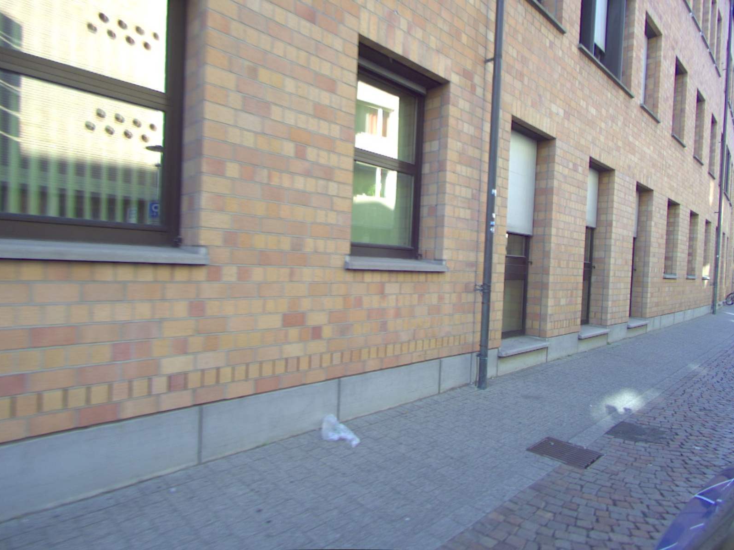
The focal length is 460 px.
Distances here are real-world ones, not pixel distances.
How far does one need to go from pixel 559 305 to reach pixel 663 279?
22.0 feet

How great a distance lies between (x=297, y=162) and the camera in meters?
3.78

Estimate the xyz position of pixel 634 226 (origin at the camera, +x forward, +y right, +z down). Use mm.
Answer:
(11477, 6523, -1140)

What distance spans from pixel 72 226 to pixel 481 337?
473cm

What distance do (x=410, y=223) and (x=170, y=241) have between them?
306cm

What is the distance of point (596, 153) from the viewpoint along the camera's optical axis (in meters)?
8.68

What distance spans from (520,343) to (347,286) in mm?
3710

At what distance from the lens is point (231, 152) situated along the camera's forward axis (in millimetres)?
3346

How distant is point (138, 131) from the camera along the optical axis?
11.0ft

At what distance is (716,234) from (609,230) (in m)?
12.0

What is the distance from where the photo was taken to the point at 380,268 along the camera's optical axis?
15.0 ft

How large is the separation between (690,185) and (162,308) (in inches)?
638

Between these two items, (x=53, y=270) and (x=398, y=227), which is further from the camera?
(x=398, y=227)

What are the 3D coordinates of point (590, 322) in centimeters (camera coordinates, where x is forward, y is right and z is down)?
(881, 418, 86)

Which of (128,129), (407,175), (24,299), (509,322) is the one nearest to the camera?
(24,299)

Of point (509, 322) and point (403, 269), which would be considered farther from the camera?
point (509, 322)

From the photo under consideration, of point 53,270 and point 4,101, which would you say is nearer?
point 53,270

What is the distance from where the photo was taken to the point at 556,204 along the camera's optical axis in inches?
297

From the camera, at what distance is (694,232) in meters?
16.2

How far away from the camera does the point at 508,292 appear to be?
7742 mm

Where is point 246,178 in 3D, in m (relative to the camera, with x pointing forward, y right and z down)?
(3.45, -0.93, -0.71)

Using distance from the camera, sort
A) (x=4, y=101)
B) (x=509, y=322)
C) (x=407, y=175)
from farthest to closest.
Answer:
(x=509, y=322) → (x=407, y=175) → (x=4, y=101)

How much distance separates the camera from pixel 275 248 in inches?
145
